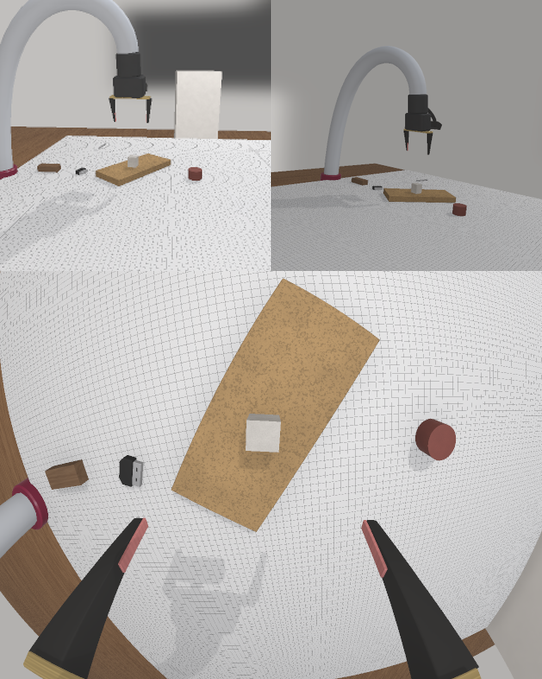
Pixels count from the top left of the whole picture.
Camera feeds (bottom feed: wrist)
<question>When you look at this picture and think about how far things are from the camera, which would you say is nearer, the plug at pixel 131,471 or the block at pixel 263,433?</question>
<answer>block</answer>
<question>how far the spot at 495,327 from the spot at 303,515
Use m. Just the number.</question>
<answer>0.38</answer>
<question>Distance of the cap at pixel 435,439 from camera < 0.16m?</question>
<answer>no</answer>
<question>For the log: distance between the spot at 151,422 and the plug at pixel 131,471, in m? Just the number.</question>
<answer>0.07</answer>
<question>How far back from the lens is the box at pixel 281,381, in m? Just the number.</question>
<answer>0.23</answer>
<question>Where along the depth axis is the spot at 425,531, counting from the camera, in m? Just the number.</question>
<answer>0.33</answer>
